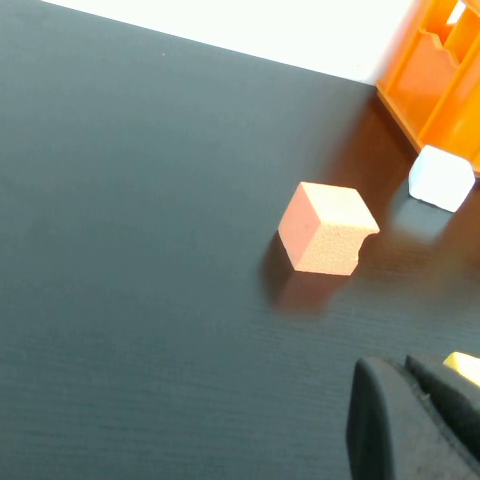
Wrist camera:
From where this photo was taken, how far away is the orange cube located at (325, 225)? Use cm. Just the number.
33.2
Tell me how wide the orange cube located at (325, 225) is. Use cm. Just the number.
5.3
